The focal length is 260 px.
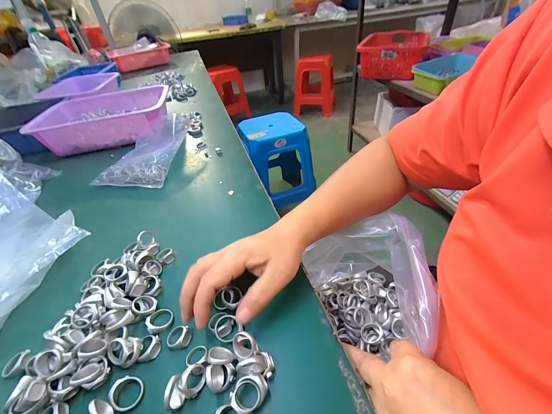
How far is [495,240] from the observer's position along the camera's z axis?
0.604 feet

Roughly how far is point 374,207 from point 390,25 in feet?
7.10

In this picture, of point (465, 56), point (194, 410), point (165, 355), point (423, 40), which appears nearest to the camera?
point (194, 410)

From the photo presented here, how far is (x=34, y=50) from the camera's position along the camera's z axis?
1.38 metres

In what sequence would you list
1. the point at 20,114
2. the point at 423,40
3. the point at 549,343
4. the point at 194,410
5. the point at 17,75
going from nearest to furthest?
the point at 549,343, the point at 194,410, the point at 20,114, the point at 17,75, the point at 423,40

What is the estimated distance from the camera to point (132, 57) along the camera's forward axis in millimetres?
1305

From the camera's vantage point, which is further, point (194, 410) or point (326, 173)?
point (326, 173)

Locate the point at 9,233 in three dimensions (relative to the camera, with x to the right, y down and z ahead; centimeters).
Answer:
(-42.4, 4.2, 41.3)

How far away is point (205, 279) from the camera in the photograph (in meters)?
0.24

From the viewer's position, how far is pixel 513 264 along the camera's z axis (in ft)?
0.57

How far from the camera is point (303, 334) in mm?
249

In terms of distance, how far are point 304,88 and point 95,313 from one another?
7.325 feet

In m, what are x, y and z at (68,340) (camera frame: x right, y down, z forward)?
(-0.198, 0.127, 0.247)

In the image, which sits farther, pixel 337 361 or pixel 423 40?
pixel 423 40

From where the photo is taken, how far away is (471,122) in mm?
218

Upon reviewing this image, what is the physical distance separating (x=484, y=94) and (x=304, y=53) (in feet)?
6.70

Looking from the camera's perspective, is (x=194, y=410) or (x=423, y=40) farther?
(x=423, y=40)

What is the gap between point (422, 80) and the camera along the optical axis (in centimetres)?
103.9

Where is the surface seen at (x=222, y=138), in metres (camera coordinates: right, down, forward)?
(-0.124, -0.159, 0.603)

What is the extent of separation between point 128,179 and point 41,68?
1.61 meters

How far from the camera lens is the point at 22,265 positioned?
31.2 cm

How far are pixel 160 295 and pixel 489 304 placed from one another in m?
0.31

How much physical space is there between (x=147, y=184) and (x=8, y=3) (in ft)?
6.50
